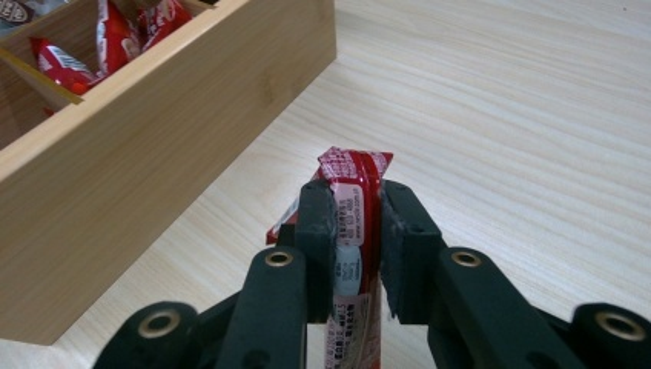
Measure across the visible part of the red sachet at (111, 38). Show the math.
Real size ~ 1.9 cm
Endpoints: (97, 38), (138, 38)
Size in pixels = 138 - 97 = 41 px
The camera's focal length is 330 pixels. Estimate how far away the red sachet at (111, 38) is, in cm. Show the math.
Depth = focal length * real size / size in pixels = 330 * 1.9 / 41 = 15.3 cm
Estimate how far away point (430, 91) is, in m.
0.215
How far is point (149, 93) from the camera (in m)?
0.132
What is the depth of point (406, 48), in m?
0.242
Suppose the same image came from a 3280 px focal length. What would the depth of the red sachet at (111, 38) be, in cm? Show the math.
Depth = focal length * real size / size in pixels = 3280 * 1.9 / 41 = 152.0 cm
